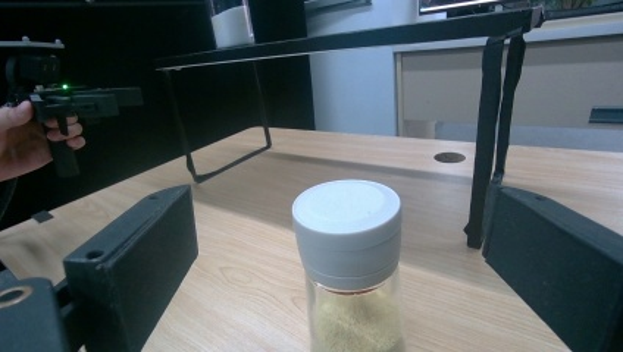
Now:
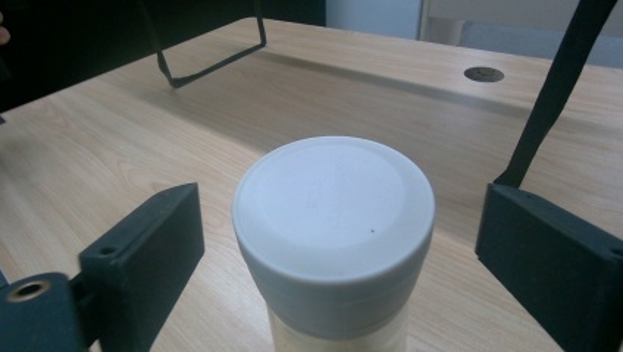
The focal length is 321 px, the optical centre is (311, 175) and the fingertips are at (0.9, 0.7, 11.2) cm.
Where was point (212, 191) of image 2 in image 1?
[239, 257]
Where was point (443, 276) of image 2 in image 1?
[433, 302]
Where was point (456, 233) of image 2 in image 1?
[441, 271]
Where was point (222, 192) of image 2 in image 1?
[248, 257]
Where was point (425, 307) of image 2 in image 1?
[421, 324]
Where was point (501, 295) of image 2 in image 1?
[483, 311]
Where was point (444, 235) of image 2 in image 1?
[432, 273]
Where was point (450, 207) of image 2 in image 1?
[433, 253]
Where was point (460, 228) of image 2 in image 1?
[443, 267]
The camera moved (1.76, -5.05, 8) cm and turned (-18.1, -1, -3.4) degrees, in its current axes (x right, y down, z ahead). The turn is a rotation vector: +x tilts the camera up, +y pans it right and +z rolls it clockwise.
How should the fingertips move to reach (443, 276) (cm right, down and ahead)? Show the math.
Match in image 1: (433, 302)
Lens distortion: small
Corrected for the turn = (433, 302) rotated by (18.1, 1, 3.4) degrees = (426, 202)
Disparity in y = 202 - 276 = -74 px
Pixels from centre = 202 - 175 = 27 px
Depth = (focal length * move down - pixels from centre * move ahead) / disparity = (321 * (-5.05) - 27 * 8) / (-74) = (-1621.05 - 216) / (-74) = -1837.05 / (-74) = 24.8 cm
Right of the camera = (x - centre x) * depth / focal length = (443 - 311) * 24.8 / 321 = 10.2 cm
Down from the camera = (y - centre y) * depth / focal length = (276 - 175) * 24.8 / 321 = 7.8 cm
From the fingertips = (right, down, depth) - fingertips = (10.2, 7.8, 24.8) - (0.9, 0.7, 11.2) = (9.3, 7.1, 13.6) cm
Between the fingers? no
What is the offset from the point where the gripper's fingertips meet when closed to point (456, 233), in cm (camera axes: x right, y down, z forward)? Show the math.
Match in image 1: (441, 271)
Lens distortion: small
Corrected for the turn = (441, 271) rotated by (18.1, 1, 3.4) degrees = (439, 175)
Disparity in y = 175 - 233 = -58 px
Pixels from centre = 175 - 175 = 0 px
Depth = (focal length * move down - pixels from centre * move ahead) / disparity = (321 * (-5.05) - 0 * 8) / (-58) = (-1621.05 - 0) / (-58) = -1621.05 / (-58) = 27.9 cm
Right of the camera = (x - centre x) * depth / focal length = (456 - 311) * 27.9 / 321 = 12.6 cm
Down from the camera = (y - centre y) * depth / focal length = (233 - 175) * 27.9 / 321 = 5.0 cm
From the fingertips = (right, down, depth) - fingertips = (12.6, 5.0, 27.9) - (0.9, 0.7, 11.2) = (11.7, 4.3, 16.7) cm
Between the fingers? no
